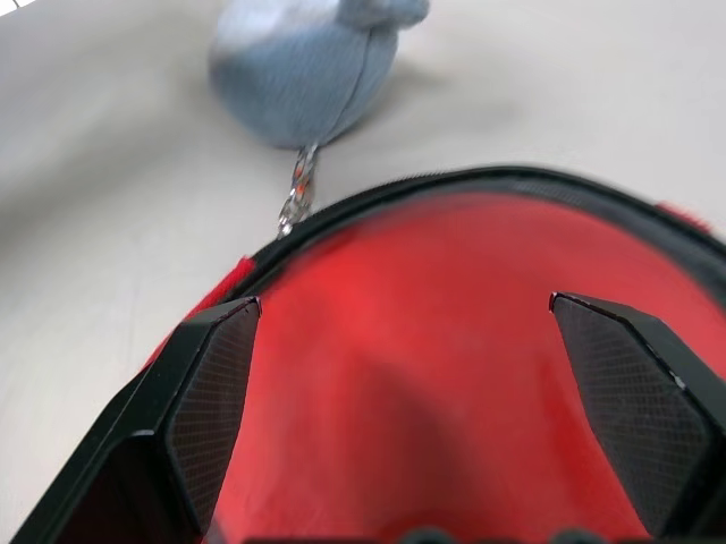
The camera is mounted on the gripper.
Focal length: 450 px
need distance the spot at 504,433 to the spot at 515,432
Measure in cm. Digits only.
0.3
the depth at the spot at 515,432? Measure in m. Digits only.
0.091
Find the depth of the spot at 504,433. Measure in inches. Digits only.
3.7
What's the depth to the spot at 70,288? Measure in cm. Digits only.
19.7
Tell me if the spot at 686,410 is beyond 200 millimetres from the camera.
no
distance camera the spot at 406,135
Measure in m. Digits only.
0.215
